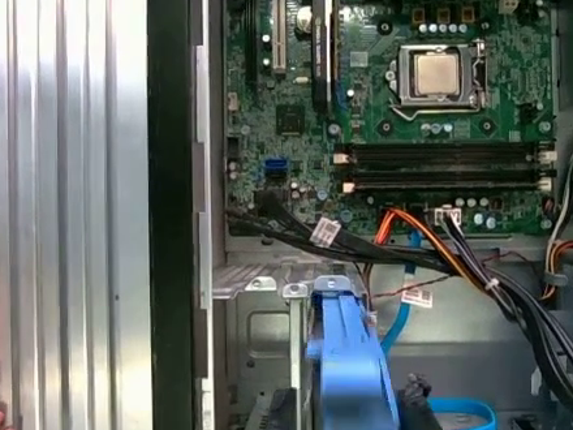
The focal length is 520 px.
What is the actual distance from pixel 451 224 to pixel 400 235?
48 millimetres

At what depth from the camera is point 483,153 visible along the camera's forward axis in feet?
1.212

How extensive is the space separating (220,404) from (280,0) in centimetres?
28.7

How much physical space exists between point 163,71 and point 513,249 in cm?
28.7

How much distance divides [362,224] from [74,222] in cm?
22.7

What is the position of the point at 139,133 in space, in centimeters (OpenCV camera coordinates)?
(-11.5, -6.4, 41.4)

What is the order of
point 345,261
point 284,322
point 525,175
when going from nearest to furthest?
point 345,261 → point 525,175 → point 284,322

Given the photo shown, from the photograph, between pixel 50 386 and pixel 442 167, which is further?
pixel 50 386

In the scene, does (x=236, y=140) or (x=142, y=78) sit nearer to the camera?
(x=236, y=140)

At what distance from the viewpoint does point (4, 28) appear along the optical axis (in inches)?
16.54

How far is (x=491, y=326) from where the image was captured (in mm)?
395

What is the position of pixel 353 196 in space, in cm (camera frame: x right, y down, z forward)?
(5.0, -1.4, 38.0)

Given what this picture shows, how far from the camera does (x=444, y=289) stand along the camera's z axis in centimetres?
39.7

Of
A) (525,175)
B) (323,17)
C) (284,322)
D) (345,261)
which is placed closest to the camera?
(323,17)

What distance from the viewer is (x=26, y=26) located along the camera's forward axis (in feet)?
1.374

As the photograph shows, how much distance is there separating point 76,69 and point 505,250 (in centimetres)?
36.4

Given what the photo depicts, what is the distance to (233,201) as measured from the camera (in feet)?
1.255

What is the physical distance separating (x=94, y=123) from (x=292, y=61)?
0.541ft

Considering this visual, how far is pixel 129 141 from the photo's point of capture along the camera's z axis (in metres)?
0.414

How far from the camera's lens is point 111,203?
0.416m

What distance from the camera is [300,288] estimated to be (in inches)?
9.68

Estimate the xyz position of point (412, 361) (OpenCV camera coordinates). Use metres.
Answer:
(0.098, 0.115, 0.399)
